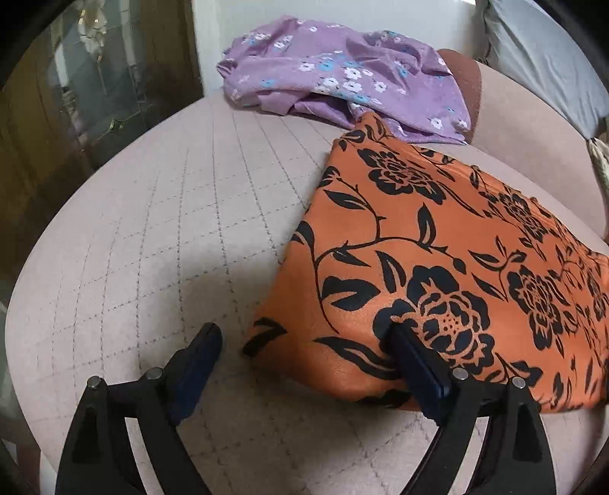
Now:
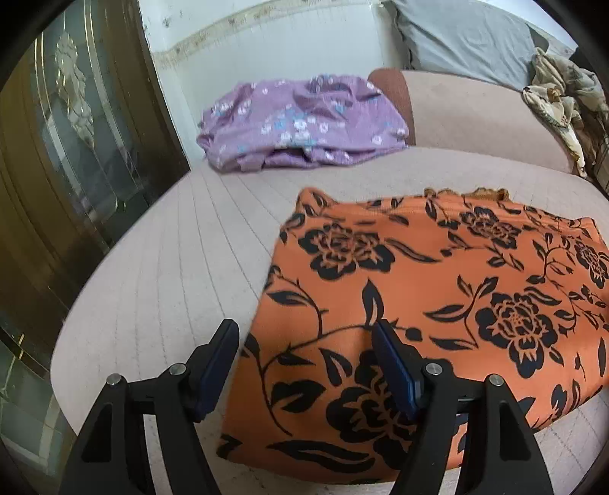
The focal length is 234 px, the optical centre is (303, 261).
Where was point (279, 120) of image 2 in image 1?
[326, 61]
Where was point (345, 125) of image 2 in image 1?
[405, 93]
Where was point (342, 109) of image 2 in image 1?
[406, 73]
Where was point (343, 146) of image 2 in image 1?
[398, 116]
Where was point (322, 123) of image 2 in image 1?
[380, 81]
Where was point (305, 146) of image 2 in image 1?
[352, 100]
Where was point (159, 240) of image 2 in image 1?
[131, 183]
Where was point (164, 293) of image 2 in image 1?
[112, 275]
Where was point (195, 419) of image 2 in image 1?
on the gripper
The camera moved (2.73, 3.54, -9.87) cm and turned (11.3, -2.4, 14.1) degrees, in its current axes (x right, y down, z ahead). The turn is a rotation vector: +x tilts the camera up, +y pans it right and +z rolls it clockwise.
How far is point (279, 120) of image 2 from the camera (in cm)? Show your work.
Same point in image 1: (326, 61)
Lens distortion: too large to triangulate
Depth by eye ≈ 40.7 cm
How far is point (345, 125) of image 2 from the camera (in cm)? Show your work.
Same point in image 1: (405, 93)
Lens distortion: too large to triangulate
Depth by eye ≈ 43.1 cm
